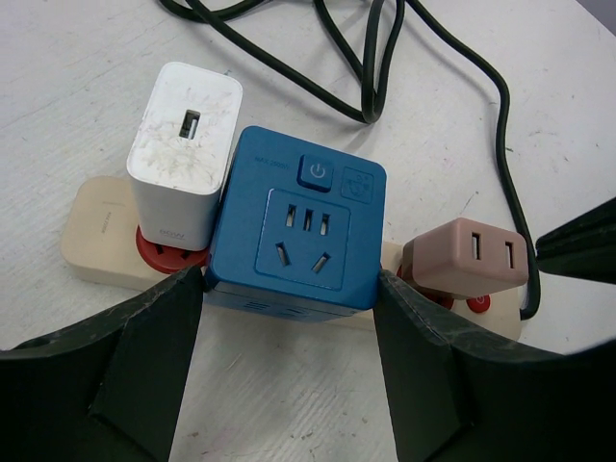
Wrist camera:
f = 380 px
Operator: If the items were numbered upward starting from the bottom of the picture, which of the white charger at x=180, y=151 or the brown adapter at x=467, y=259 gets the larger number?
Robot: The white charger
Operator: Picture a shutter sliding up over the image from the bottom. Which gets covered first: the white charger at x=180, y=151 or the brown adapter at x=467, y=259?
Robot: The brown adapter
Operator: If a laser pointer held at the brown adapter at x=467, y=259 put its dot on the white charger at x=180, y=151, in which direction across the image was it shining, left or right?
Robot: Left
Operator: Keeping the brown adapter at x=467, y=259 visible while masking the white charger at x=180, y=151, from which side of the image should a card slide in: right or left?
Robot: Left
